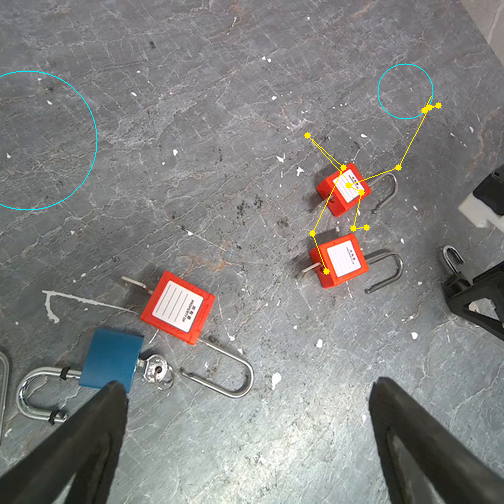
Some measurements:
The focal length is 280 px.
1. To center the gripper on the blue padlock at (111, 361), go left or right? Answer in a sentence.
Aligning the TCP with the blue padlock at (111, 361) requires a shift to the left.
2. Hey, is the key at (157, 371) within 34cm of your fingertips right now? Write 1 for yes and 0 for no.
1
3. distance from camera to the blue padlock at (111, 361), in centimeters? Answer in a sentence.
The photo places the blue padlock at (111, 361) at a depth of 19.9cm.
